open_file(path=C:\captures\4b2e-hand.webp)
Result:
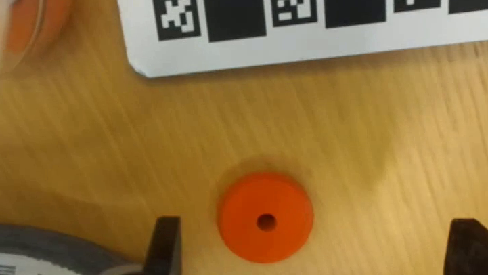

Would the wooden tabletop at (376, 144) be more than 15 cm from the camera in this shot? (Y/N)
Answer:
Y
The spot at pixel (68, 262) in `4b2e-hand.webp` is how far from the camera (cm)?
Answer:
18.4
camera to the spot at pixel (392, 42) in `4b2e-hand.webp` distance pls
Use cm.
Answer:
17.4
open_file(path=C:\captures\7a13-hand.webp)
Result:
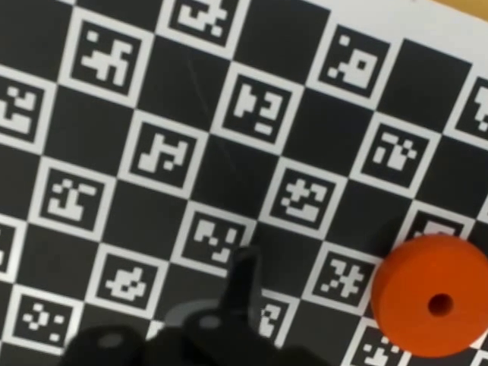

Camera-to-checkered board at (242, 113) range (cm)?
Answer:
14.9
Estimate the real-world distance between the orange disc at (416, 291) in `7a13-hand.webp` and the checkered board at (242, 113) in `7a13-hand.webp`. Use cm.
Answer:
6.9
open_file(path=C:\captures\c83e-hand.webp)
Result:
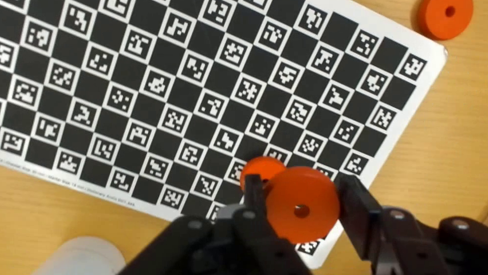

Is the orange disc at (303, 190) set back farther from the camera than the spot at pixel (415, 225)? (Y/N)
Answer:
Y
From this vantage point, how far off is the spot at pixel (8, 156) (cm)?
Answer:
25.7
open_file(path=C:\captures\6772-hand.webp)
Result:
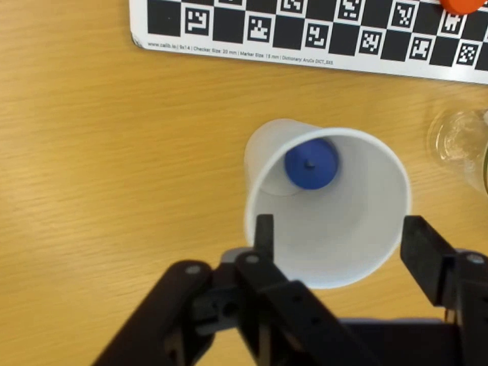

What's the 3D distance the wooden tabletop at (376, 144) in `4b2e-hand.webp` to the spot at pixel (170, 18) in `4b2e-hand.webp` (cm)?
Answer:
9.1
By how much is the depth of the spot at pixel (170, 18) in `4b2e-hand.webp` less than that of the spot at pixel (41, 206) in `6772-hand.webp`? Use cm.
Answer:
10.1
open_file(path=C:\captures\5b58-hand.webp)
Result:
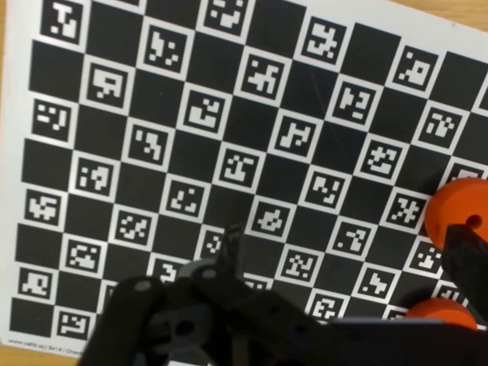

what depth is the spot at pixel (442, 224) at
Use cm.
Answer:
15.8
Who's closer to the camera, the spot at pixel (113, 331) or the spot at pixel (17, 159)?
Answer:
spot at pixel (113, 331)
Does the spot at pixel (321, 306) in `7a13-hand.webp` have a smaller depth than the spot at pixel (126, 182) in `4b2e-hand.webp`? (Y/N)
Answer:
Y
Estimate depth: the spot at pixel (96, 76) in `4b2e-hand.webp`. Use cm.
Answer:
18.6
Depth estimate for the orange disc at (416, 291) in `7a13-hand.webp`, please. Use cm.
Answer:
15.2
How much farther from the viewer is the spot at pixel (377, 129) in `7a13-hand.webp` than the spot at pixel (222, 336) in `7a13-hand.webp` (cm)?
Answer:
3.7
